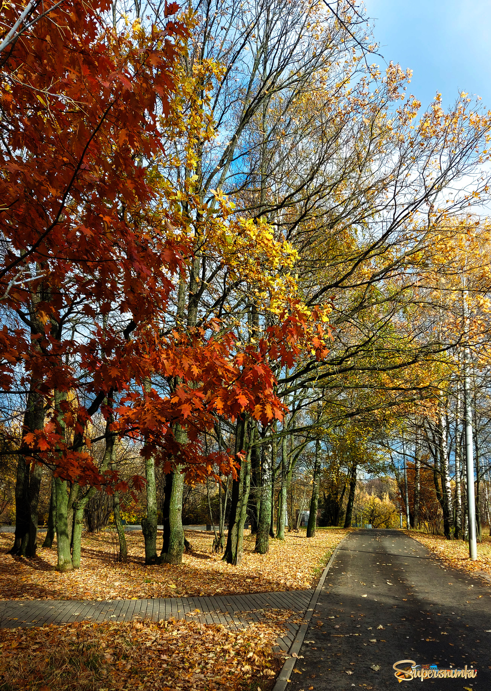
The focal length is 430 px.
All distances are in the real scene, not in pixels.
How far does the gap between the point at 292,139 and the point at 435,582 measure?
1174cm

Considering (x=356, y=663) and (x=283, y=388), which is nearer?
(x=356, y=663)

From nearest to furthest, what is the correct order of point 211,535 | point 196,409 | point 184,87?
point 196,409, point 184,87, point 211,535

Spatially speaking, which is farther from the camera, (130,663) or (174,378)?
(174,378)

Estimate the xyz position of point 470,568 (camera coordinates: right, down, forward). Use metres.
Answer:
(6.73, 6.67, 12.87)

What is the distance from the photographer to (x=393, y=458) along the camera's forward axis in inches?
1098

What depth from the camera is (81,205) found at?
3.81 meters

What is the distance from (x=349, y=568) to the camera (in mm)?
12711

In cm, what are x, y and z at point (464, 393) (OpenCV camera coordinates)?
(727, 161, 1427)

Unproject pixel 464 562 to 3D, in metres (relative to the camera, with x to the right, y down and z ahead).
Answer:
(7.10, 7.03, 13.94)

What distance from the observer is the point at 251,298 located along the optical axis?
8.62 metres

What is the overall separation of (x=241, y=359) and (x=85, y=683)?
343 centimetres

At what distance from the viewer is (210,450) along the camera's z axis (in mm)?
17031

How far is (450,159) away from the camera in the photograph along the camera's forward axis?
8.02 m

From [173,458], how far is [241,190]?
7774 mm

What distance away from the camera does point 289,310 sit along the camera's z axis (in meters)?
7.32

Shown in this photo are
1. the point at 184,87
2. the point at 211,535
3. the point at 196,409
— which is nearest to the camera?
the point at 196,409

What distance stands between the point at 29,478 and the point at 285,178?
1155cm

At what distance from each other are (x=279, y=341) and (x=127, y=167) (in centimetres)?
200

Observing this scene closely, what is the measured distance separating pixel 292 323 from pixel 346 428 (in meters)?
17.9

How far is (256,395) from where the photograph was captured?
3742 mm

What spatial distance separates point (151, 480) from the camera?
1280 cm

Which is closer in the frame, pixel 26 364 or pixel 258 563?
pixel 26 364
